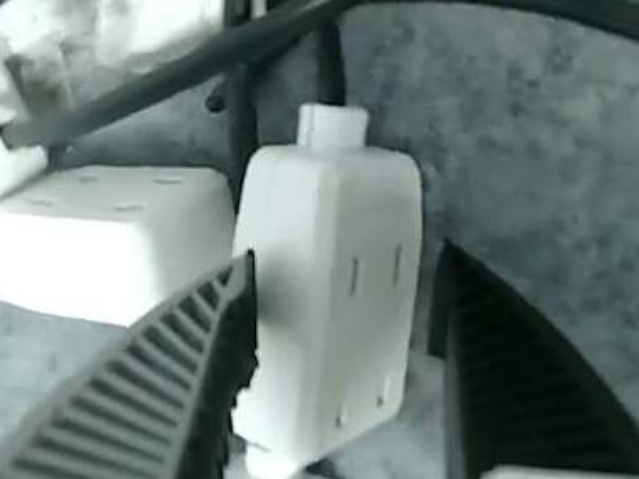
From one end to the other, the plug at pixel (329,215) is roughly 2.2 in.
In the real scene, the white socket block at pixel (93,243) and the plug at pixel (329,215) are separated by 1.8 in, point to point.
